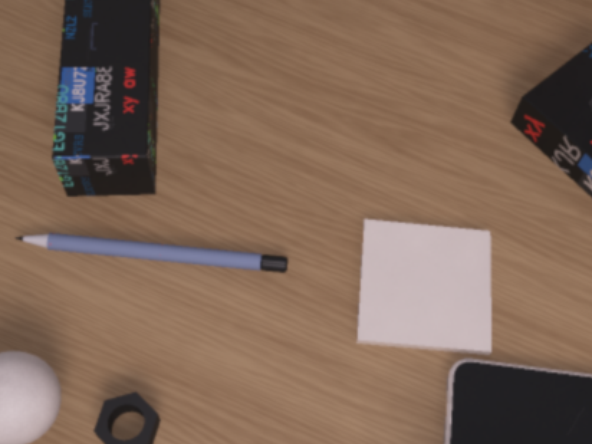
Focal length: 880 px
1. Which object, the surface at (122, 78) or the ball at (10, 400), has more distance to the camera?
The surface at (122, 78)
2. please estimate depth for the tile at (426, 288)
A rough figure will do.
46 cm
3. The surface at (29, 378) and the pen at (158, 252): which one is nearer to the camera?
The surface at (29, 378)
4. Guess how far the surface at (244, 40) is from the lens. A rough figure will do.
53 cm
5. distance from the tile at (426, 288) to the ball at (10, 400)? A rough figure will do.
21 cm
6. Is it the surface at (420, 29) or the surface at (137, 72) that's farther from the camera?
The surface at (420, 29)
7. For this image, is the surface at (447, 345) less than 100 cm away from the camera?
Yes
